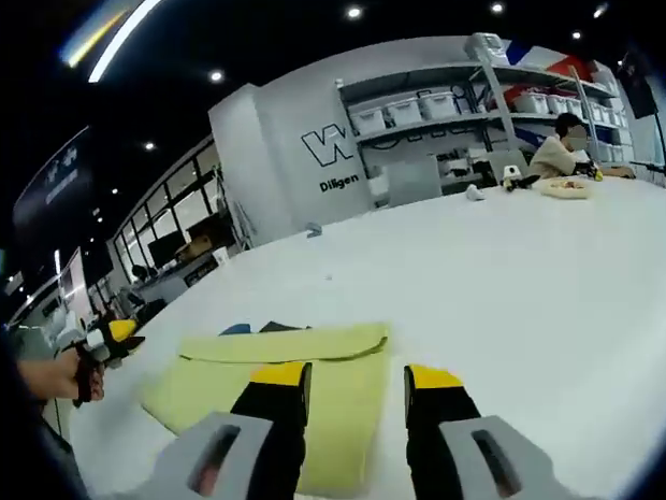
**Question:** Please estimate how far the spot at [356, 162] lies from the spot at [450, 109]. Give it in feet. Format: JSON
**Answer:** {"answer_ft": 4.0}

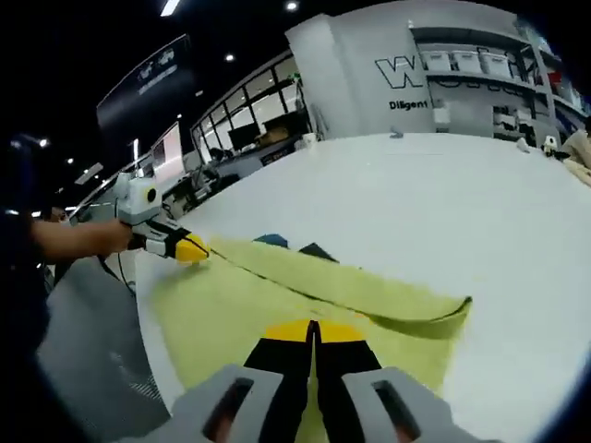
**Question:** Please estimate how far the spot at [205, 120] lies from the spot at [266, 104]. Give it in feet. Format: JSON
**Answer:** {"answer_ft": 9.0}

